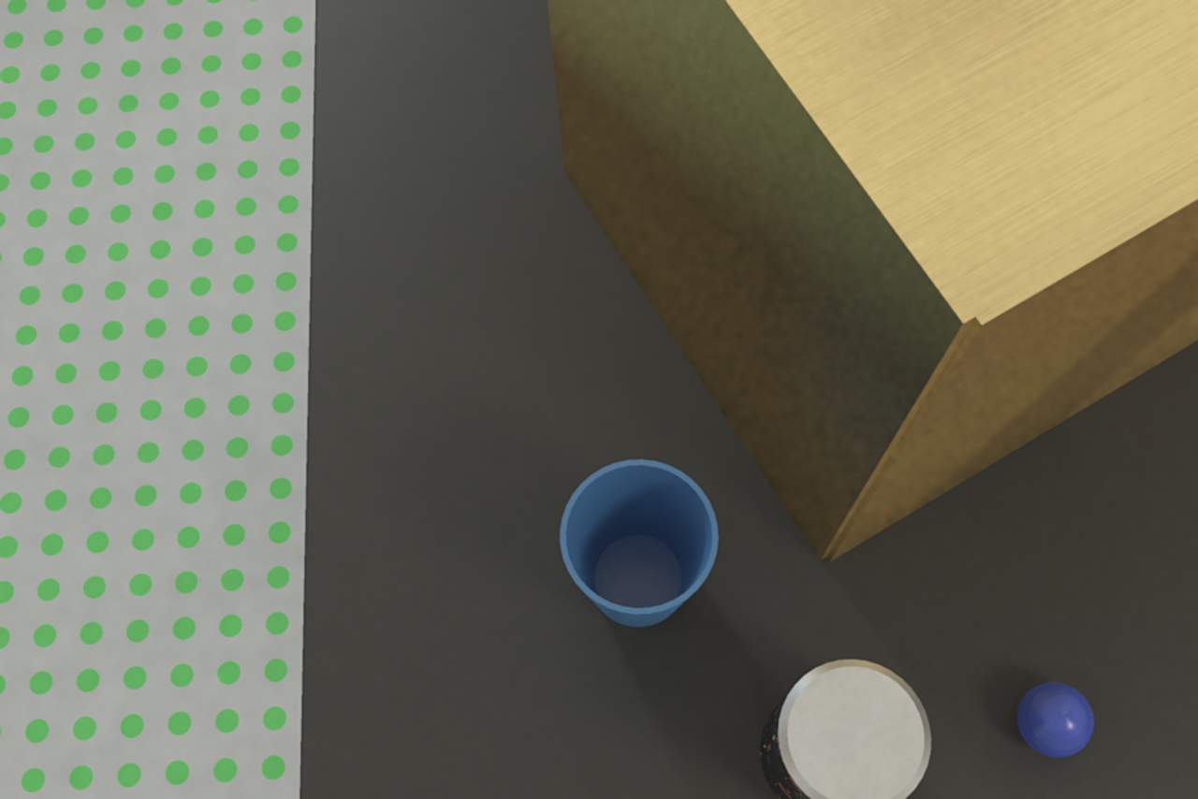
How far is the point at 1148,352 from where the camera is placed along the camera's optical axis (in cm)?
76.6

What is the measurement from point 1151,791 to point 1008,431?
0.717ft

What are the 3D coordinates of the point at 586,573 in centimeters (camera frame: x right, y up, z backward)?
(-0.7, -9.6, -76.6)

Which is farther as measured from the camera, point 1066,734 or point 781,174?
point 1066,734

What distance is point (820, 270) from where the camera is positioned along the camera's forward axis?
21.86 inches

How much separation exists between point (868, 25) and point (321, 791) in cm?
51.4

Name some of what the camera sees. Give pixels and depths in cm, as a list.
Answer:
- can (846, 735): 66.7 cm

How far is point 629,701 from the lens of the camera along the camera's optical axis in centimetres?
78.3

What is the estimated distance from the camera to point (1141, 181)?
473 millimetres

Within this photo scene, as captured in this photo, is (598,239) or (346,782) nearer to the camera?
(346,782)

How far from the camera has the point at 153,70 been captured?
77.21 inches

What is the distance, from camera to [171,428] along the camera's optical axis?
178.7 cm

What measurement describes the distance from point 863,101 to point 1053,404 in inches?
12.33

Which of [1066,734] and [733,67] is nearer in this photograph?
[733,67]

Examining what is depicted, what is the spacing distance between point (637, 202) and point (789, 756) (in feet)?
1.003

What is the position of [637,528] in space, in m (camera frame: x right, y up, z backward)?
(0.023, -0.075, -0.799)

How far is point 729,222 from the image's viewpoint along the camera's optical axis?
0.631 meters

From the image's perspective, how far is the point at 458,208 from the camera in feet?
2.909
